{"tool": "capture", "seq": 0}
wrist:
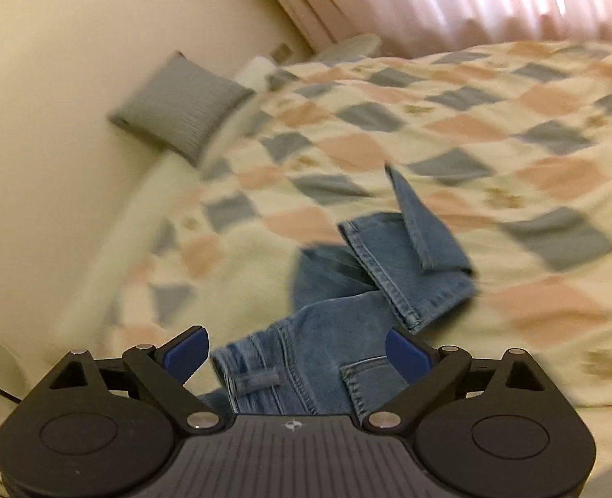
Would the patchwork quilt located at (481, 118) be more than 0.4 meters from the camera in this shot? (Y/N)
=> Y
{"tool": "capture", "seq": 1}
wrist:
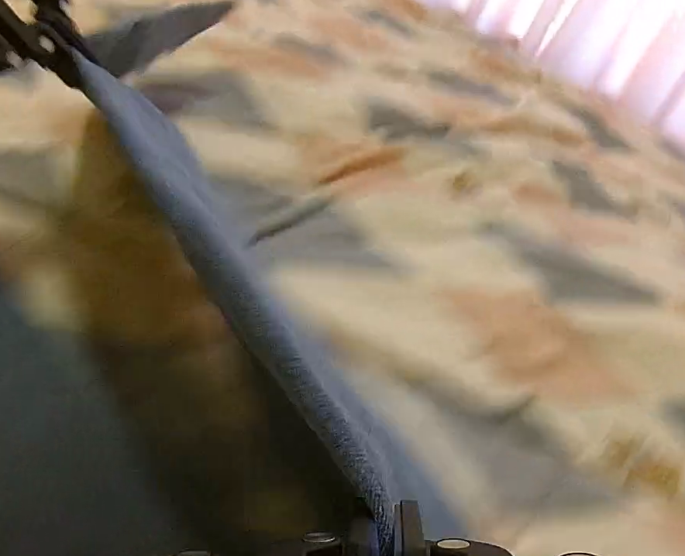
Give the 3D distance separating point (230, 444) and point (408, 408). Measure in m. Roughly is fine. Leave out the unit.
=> 0.13
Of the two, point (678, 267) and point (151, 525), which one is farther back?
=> point (678, 267)
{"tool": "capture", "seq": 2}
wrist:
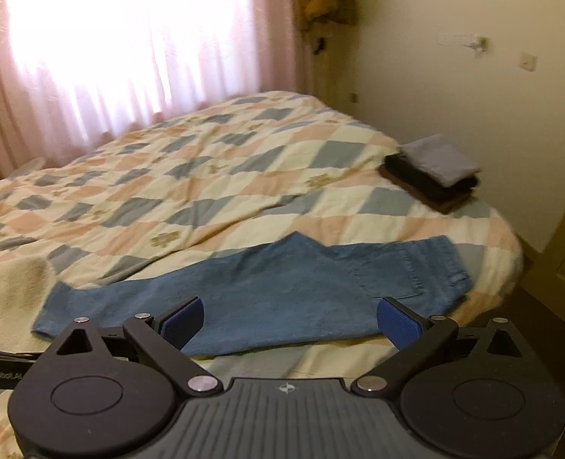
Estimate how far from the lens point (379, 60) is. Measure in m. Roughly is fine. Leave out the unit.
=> 1.74
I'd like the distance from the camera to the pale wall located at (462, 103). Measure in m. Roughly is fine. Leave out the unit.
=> 1.35
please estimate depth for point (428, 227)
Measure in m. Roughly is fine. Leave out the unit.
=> 0.66
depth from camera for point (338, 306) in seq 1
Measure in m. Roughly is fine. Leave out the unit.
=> 0.44
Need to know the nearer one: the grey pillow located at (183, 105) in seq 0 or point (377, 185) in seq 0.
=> point (377, 185) in seq 0
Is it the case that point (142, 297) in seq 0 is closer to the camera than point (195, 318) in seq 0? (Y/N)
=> N
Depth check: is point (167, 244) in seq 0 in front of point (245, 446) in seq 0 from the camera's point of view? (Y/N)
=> N
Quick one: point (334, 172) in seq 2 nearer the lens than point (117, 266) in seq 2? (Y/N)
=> N
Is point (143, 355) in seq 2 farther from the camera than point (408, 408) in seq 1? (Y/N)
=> N
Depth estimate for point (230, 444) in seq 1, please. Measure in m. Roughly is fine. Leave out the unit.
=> 0.31
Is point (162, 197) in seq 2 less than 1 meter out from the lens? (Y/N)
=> Y
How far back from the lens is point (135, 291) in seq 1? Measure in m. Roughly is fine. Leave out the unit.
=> 0.38
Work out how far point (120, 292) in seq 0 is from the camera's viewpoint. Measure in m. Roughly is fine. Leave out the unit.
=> 0.78
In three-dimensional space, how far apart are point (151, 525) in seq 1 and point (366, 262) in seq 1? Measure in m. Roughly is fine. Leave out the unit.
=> 0.29
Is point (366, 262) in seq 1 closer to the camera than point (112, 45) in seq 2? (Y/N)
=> Y
